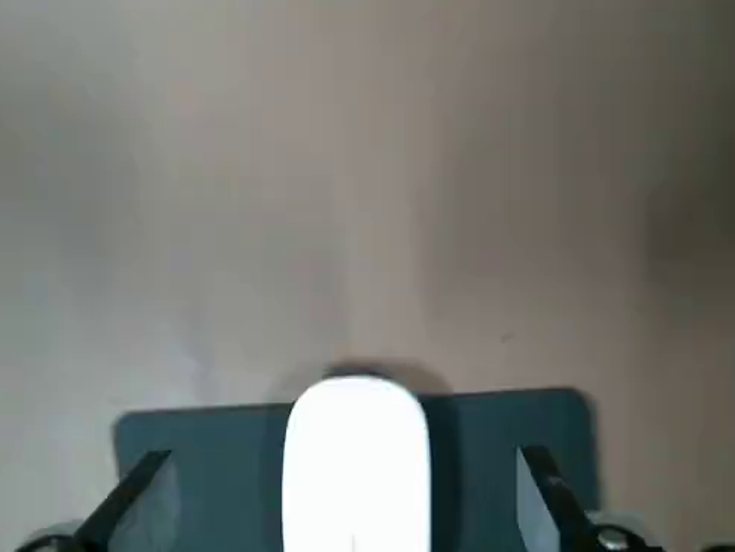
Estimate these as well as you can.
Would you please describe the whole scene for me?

A bright white, rounded object that looks like a computer mouse is at the bottom centre of the view, in front of a dark blue-grey rectangular pad or panel with rounded corners. Parts of a dark gripper are visible at the lower left and lower right. The rest of the view is a plain, greyish-beige surface with soft reflections and shadows.

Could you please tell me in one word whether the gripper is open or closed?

Open

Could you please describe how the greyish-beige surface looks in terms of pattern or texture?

It looks smooth and plain, with soft, blurry streaks of light and shadow.

Would the gripper still be short of the mouse near column 357, row 481 after advancing 10 cm in the direction it points?

No.

Is the robot's tool lined up with the mouse near column 357, row 481, allowing 1.9 cm of error?

No.

